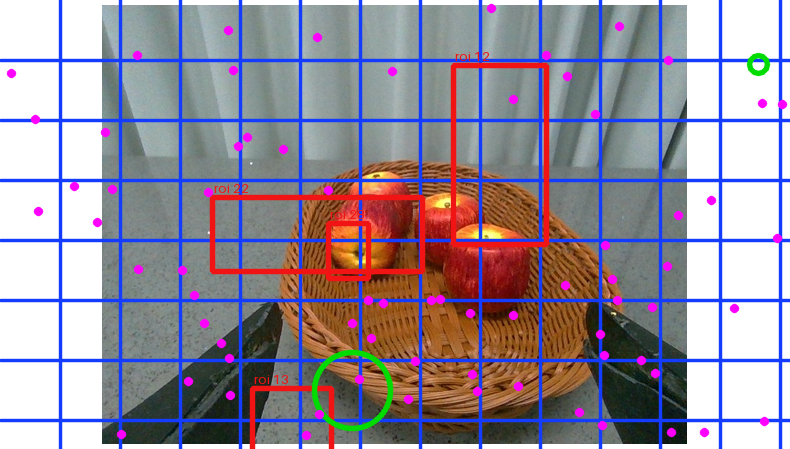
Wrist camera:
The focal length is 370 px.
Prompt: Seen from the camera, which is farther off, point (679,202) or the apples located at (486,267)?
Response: point (679,202)

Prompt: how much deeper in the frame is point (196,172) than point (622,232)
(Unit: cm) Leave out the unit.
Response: 15.4

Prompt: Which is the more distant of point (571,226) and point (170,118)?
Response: point (170,118)

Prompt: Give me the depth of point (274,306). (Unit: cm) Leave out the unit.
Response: 9.5

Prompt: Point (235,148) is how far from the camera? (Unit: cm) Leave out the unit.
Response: 66.1

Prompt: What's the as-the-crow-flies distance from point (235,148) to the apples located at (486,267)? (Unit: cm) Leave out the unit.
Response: 55.6

